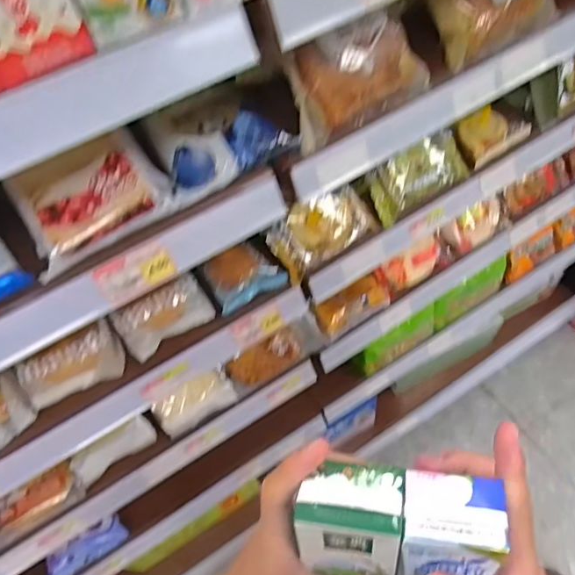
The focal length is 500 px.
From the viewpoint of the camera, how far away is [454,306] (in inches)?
43.39

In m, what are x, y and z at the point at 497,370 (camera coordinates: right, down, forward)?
(0.647, 0.254, 1.510)

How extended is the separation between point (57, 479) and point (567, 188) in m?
1.054

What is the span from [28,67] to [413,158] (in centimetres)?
50.6

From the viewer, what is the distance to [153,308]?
640 millimetres

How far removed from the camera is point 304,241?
2.213ft

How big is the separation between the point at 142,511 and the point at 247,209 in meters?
0.777

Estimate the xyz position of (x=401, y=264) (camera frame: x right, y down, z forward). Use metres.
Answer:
(0.204, -0.040, 0.893)

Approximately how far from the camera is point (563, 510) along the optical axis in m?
1.376

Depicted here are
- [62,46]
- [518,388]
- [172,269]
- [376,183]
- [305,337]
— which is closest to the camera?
[62,46]

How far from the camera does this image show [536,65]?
0.607m

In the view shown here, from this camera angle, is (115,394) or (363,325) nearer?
(115,394)

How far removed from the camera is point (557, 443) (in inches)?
56.96

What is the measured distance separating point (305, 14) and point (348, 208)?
1.004 feet

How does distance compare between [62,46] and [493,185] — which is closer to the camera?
[62,46]

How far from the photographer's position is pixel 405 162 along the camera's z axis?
2.304ft

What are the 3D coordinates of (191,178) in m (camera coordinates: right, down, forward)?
(-0.092, -0.105, 0.501)

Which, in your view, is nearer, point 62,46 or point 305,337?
point 62,46

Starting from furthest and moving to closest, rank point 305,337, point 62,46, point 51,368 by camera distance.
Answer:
point 305,337, point 51,368, point 62,46

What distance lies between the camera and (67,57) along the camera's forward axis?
347 mm

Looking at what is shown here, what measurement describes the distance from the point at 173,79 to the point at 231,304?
0.318 m

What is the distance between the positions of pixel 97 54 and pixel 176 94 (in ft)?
0.186

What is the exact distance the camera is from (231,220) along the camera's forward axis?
1.681ft
